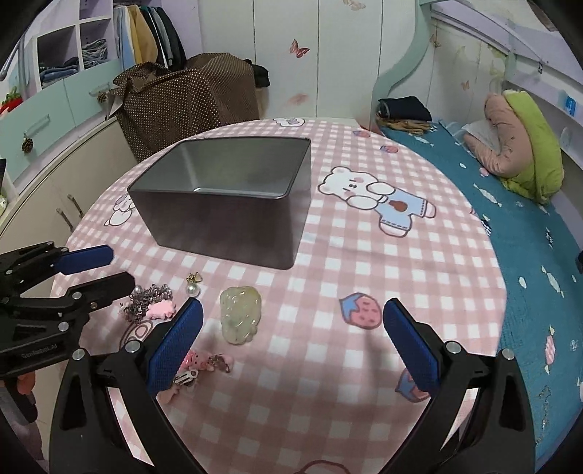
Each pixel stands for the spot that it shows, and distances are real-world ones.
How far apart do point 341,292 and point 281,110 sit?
59.37 inches

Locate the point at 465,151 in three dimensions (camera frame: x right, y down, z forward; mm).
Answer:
(1056, -517, 984)

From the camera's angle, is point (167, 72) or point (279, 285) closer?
point (279, 285)

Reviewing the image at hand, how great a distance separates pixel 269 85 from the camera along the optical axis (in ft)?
3.770

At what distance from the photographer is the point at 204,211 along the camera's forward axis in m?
0.146

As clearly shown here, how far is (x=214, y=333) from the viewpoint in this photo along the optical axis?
0.458 ft

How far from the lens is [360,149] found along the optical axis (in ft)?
1.038

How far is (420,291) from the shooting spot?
0.152m

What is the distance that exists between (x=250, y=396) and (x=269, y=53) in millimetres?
1580

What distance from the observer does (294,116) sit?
139.1cm

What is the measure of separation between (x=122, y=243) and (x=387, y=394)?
0.283 meters

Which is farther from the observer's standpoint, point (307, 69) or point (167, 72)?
point (307, 69)

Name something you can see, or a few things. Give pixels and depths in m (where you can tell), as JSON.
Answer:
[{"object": "pale green jade pendant", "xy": [241, 317], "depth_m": 0.145}, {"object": "teal sheet", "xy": [528, 233]}, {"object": "round table", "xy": [364, 276], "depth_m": 0.166}, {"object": "open grey metal tin", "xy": [226, 222], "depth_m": 0.149}, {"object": "pearl earring", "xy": [193, 286], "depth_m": 0.160}, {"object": "brown dotted bag", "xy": [182, 98], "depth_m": 0.637}]

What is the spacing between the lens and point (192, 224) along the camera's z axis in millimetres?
160

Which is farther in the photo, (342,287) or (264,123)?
(264,123)

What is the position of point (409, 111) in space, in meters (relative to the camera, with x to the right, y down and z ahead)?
(0.694, -0.744, 1.043)

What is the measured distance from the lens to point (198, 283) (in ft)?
0.554

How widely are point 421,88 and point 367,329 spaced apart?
166.6 centimetres
